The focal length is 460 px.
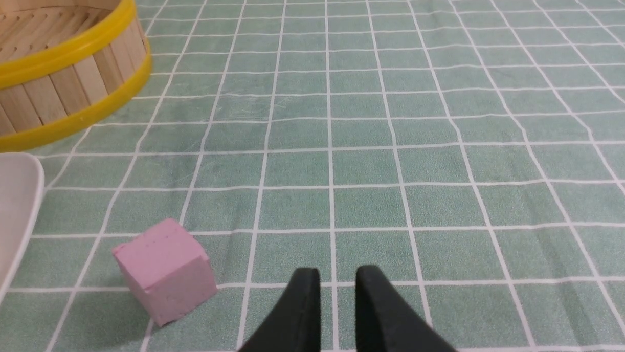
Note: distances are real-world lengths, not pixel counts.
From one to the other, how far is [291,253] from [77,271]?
0.405ft

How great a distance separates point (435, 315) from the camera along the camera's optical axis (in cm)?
23.8

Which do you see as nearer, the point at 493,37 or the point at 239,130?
the point at 239,130

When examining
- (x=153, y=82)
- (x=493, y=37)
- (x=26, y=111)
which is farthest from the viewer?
(x=493, y=37)

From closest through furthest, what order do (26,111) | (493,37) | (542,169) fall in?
(542,169), (26,111), (493,37)

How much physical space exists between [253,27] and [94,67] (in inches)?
7.58

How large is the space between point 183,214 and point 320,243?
3.63 inches

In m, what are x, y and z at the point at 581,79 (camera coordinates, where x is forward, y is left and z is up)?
(0.399, -0.231, 0.083)

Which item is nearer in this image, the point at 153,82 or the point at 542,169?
the point at 542,169

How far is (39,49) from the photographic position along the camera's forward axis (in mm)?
425

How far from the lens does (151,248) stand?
235mm

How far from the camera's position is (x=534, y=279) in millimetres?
252

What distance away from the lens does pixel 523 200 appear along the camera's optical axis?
29.6cm

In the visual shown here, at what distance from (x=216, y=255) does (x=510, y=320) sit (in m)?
0.165

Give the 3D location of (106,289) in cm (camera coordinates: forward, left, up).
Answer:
(26.0, 11.5, -6.3)

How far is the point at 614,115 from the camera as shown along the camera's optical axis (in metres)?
0.359

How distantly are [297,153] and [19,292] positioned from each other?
19.2 centimetres

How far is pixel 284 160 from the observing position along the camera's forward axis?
33.7 cm

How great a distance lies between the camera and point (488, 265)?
0.853ft

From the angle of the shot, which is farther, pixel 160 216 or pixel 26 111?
pixel 26 111

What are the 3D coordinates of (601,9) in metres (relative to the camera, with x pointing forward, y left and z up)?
(0.503, -0.313, 0.180)

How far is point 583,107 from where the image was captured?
37.0 cm

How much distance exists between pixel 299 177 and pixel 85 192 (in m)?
0.146
